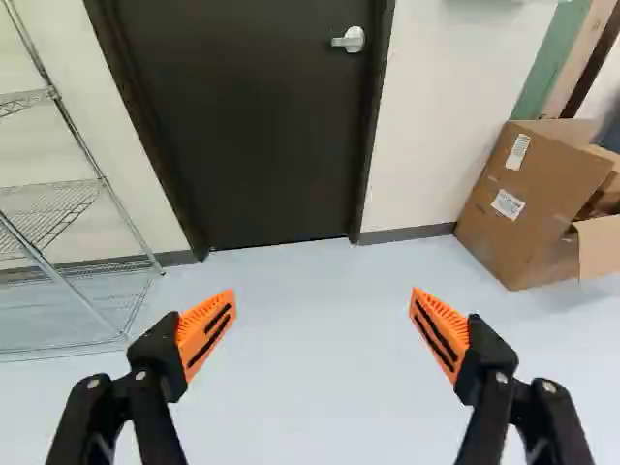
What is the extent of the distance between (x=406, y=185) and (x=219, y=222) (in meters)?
1.046

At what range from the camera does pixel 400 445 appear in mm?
703

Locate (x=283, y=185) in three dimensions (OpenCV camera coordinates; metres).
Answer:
(-0.184, -0.294, 1.207)

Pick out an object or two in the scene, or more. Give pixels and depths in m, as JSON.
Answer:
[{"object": "silver lever handle", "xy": [350, 39], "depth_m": 0.858}, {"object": "dark door", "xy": [253, 127], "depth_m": 1.016}]

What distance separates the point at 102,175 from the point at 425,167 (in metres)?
1.497

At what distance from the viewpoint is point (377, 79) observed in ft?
2.958

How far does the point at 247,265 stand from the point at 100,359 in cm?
69.2

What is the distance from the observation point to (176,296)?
1122mm

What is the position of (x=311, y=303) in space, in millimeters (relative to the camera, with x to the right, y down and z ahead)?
(-33, 292, 1088)

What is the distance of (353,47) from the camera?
34.64 inches

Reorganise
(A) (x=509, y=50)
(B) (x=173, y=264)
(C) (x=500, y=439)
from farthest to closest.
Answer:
(B) (x=173, y=264), (A) (x=509, y=50), (C) (x=500, y=439)

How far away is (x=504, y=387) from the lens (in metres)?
0.098

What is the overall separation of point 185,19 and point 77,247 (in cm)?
120.0

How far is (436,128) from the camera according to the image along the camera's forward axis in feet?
3.546

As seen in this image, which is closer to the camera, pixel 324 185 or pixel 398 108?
pixel 398 108

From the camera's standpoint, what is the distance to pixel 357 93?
0.993 metres

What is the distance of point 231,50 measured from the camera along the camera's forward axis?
844 millimetres

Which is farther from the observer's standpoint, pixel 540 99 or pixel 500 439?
pixel 540 99
